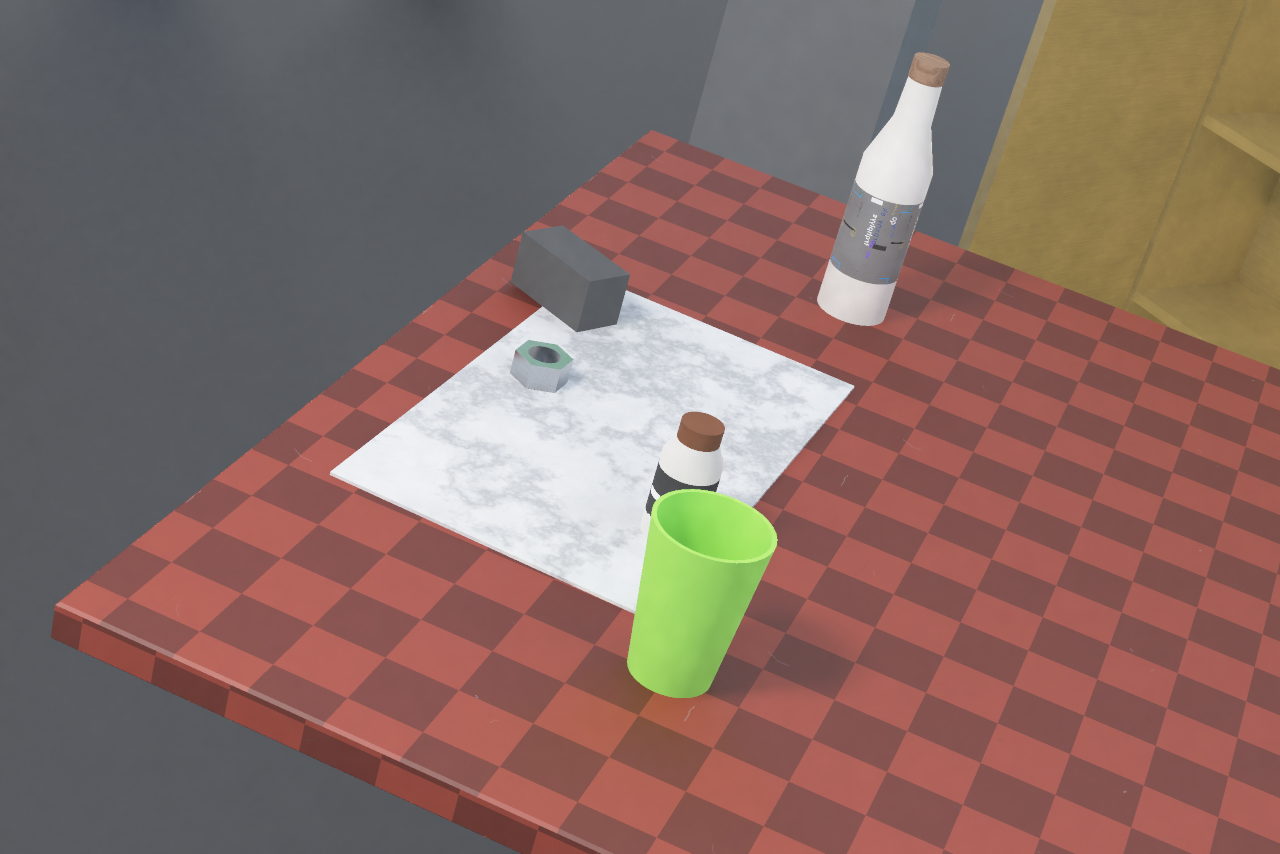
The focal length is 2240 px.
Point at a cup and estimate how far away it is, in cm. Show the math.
Position in the image: (695, 588)
Edge pixels: (640, 683), (729, 496)
Size in the image = √((729 - 640)² + (683 - 496)²) = 207 px
Actual size ≈ 12.7 cm
Depth = focal length · actual size / size in the image = 2240 · 12.7 / 207 = 137.4 cm
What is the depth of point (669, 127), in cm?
391.9
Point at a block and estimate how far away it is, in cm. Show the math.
Position in the image: (570, 278)
Edge pixels: (520, 243), (618, 314)
Size in the image = √((618 - 520)² + (314 - 243)²) = 121 px
Actual size ≈ 9.7 cm
Depth = focal length · actual size / size in the image = 2240 · 9.7 / 121 = 179.6 cm
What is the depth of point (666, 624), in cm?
134.8
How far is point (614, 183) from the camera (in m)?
2.033
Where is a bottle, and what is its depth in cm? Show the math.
Position in the image: (885, 203)
Edge pixels: (845, 321), (934, 55)
Size in the image = √((934 - 845)² + (321 - 55)²) = 280 px
Actual size ≈ 23.7 cm
Depth = focal length · actual size / size in the image = 2240 · 23.7 / 280 = 189.6 cm
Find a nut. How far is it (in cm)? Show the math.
Position in the image: (541, 366)
Edge pixels: (513, 359), (569, 373)
Size in the image = √((569 - 513)² + (373 - 359)²) = 58 px
Actual size ≈ 4.3 cm
Depth = focal length · actual size / size in the image = 2240 · 4.3 / 58 = 166.1 cm
